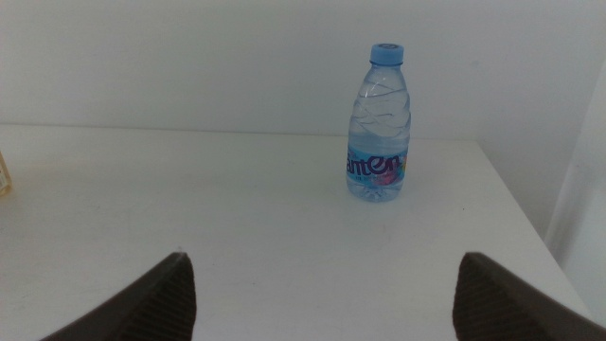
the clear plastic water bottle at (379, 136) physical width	60 millimetres
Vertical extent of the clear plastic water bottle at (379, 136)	164 millimetres
